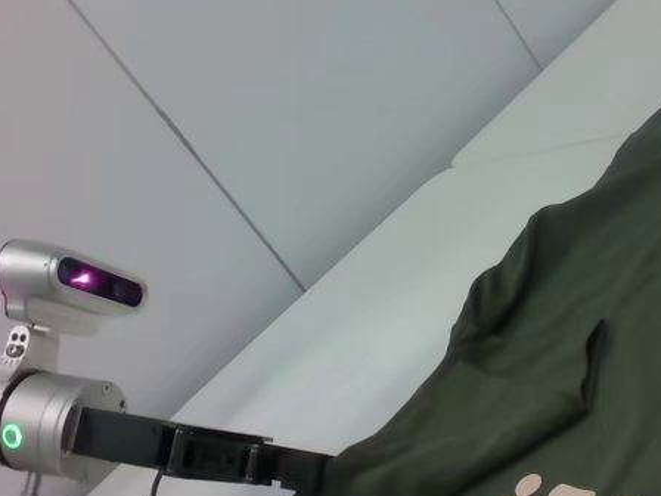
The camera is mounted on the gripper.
What's the range from the camera to the spot at pixel (x=590, y=139)? 73.5 cm
Estimate, in the real 3D scene, the distance from the spot at pixel (x=282, y=334) to the spot at pixel (x=590, y=139). 34.3 cm
How far into the scene is the spot at pixel (x=52, y=133), counting from the camera? 86.9 cm
Depth comparison between the spot at pixel (x=413, y=214) and the spot at pixel (x=512, y=365): which is farther? the spot at pixel (x=413, y=214)
In the actual world, the spot at pixel (x=3, y=14) is how far from the spot at pixel (x=413, y=214)? 43.0 cm
Tell me which of the spot at pixel (x=282, y=334) and the spot at pixel (x=481, y=84) sits nearer to the lens. the spot at pixel (x=282, y=334)
